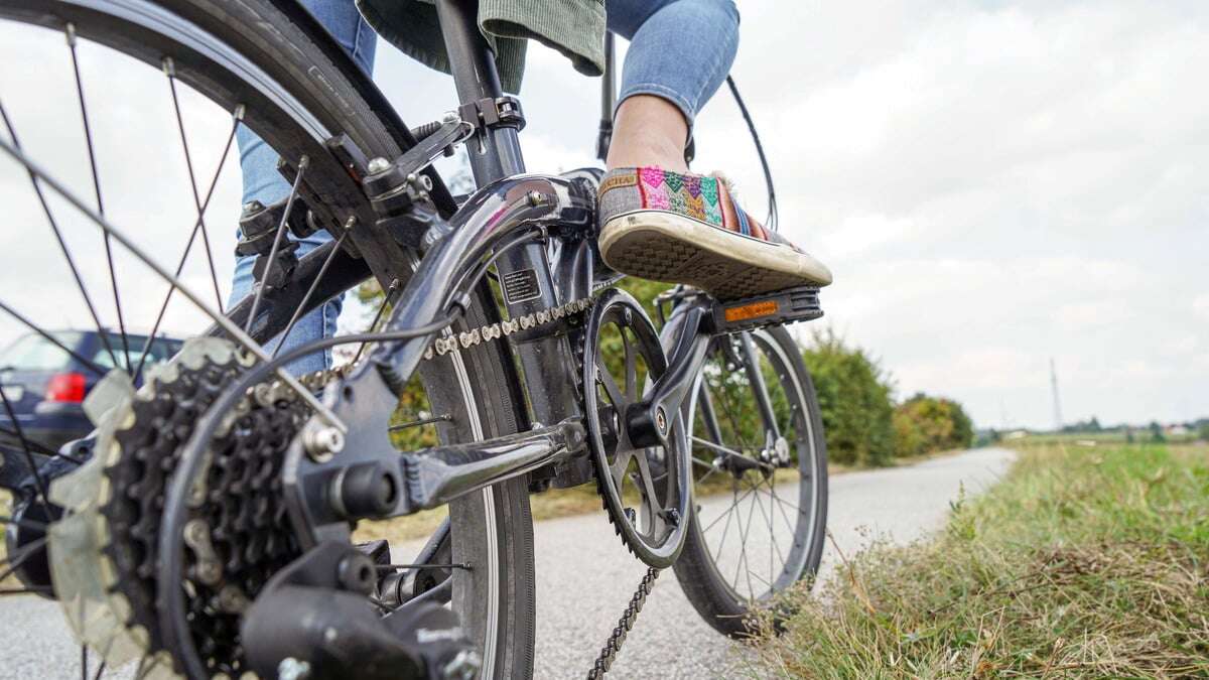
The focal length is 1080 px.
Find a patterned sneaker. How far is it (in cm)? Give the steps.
Location: (695, 238)
Edges: (600, 200), (826, 283)
Size in the image = √((826 - 600)² + (283 - 200)²) = 241 px
Actual size ≈ 18.1 cm
Depth = focal length · actual size / size in the image = 1080 · 18.1 / 241 = 81.1 cm
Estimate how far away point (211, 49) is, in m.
0.626
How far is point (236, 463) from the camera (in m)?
0.512
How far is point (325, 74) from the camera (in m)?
0.676
